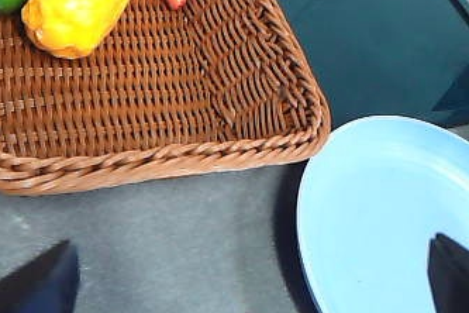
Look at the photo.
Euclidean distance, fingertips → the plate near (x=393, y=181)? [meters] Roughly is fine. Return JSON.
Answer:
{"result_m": 0.32}
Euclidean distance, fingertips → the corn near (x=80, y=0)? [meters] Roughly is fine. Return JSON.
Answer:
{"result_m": 0.25}
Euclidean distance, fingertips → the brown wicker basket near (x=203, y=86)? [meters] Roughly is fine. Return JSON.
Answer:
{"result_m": 0.28}
